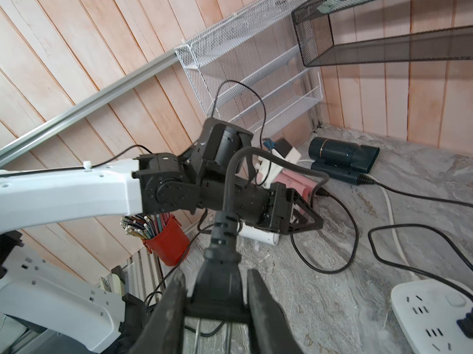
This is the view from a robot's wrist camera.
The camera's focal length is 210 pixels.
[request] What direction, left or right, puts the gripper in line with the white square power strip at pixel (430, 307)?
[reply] Right, I think.
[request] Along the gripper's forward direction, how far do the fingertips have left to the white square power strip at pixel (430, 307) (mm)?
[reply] It's 120 mm.
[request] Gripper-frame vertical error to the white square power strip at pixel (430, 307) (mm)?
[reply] Go 214 mm down.
